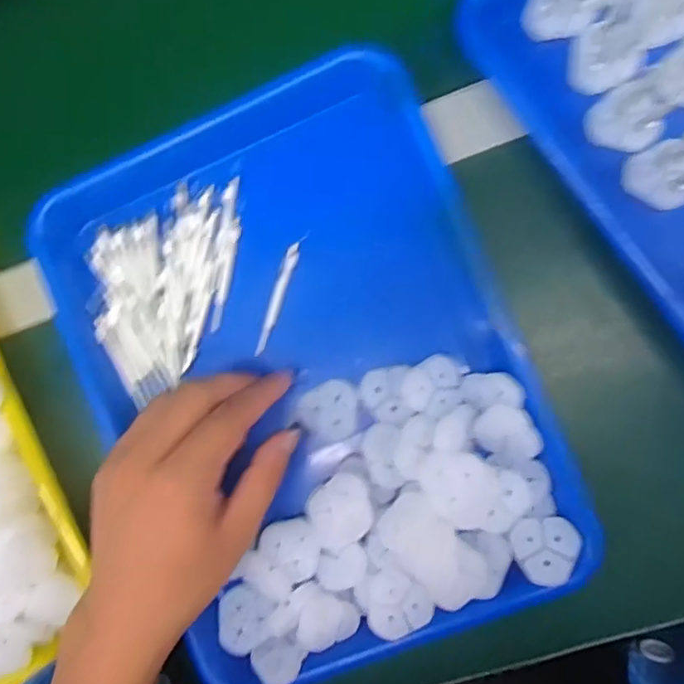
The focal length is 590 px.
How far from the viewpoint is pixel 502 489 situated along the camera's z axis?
32.8cm

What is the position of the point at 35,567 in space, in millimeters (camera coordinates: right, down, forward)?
(-186, 137, 353)

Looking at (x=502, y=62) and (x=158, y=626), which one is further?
(x=502, y=62)

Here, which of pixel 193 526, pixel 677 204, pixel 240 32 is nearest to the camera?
pixel 193 526

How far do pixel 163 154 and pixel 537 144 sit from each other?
222 millimetres

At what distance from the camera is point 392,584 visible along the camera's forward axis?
0.332 m

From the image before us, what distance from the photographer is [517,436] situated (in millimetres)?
332

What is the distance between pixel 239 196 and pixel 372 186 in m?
0.084

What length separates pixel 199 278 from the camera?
0.368 metres

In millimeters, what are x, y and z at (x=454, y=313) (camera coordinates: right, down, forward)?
(65, -16, 344)

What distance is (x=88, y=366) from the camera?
36.2 centimetres

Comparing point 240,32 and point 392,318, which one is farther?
point 240,32

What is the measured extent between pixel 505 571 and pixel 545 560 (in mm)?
23

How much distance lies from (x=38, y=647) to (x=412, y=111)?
388 mm

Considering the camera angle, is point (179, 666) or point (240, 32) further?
point (240, 32)

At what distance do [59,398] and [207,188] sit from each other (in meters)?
0.161

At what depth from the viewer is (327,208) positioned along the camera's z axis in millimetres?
357

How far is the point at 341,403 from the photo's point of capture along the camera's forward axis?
14.04 inches

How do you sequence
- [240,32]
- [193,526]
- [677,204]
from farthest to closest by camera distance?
[240,32] → [677,204] → [193,526]

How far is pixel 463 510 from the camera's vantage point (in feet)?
1.053

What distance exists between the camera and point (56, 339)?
36.8 centimetres

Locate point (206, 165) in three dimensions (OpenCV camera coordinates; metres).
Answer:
(-0.084, -0.109, 0.366)

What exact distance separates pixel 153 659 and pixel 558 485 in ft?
0.768
